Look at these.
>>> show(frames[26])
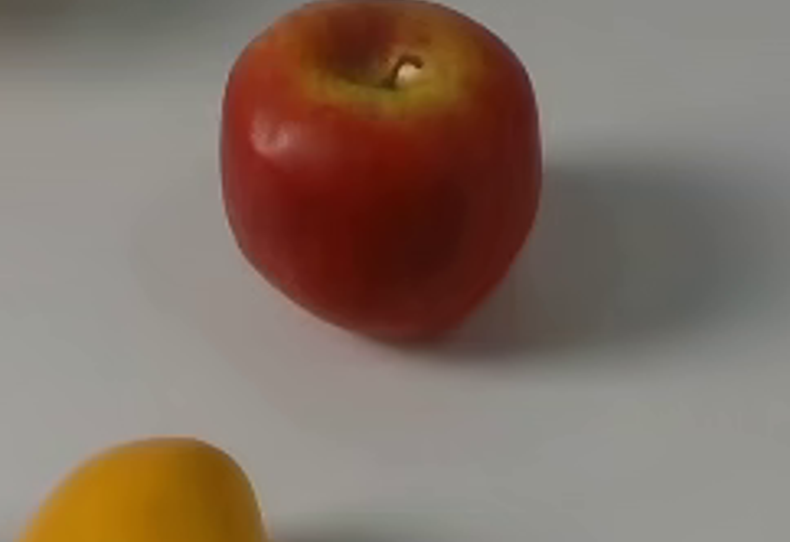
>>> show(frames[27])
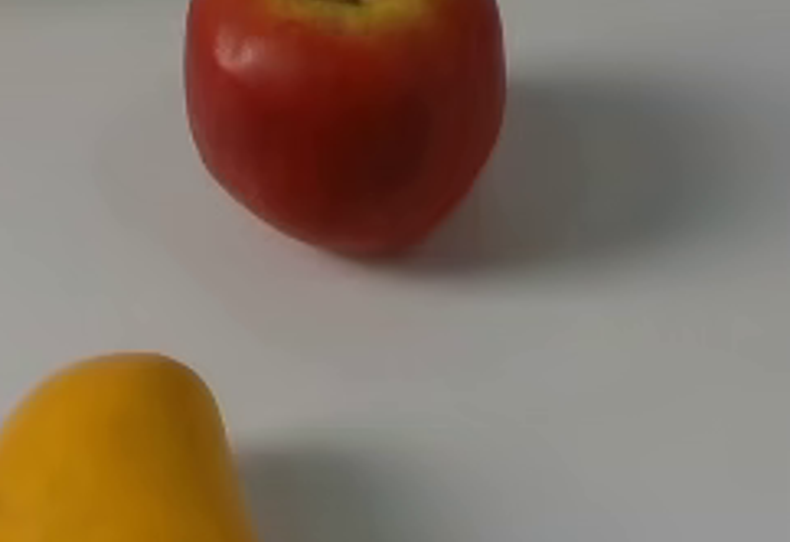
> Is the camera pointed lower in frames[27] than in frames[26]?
yes
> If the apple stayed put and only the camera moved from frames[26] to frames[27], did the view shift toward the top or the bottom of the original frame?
the bottom
